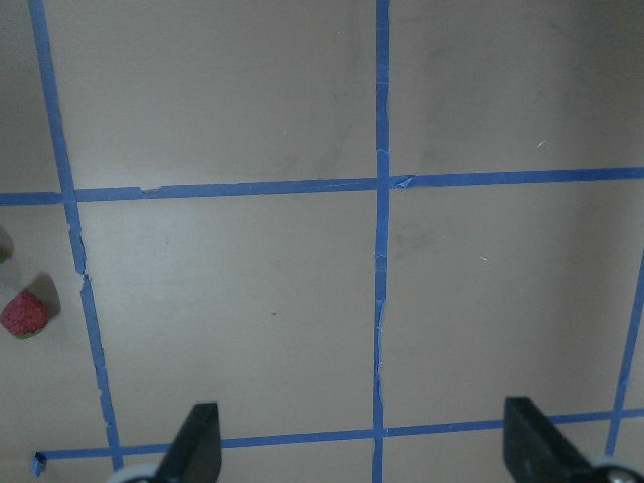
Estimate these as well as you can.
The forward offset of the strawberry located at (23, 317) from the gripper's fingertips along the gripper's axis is 188 millimeters.
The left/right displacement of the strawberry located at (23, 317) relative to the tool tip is 241 millimeters left.
